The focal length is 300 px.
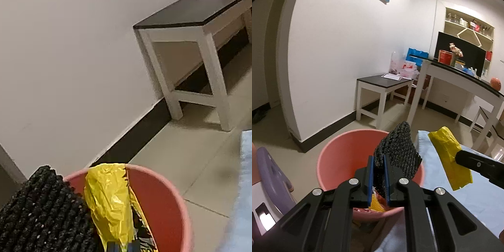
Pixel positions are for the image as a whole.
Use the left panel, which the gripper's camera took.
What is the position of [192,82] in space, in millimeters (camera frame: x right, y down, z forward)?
(305, -210, 1356)

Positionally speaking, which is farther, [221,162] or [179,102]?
[179,102]

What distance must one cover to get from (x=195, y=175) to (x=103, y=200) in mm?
899

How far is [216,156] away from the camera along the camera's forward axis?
101.9cm

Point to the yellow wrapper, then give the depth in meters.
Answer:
(108, 208), 0.128 meters

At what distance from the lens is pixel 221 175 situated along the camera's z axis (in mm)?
942

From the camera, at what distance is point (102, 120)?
3.505 ft

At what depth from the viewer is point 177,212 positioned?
25.9 centimetres

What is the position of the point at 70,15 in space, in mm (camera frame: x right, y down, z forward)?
(-176, -363, 911)

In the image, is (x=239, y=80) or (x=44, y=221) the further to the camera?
(x=239, y=80)

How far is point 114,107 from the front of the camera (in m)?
1.097

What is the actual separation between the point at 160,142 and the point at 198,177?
0.276 metres

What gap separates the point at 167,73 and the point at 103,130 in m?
0.357

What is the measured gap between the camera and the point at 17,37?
0.808 metres

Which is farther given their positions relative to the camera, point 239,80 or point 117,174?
point 239,80

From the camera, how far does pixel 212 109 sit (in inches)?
49.10

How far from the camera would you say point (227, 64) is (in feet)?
5.053

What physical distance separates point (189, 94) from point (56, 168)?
58.5 cm
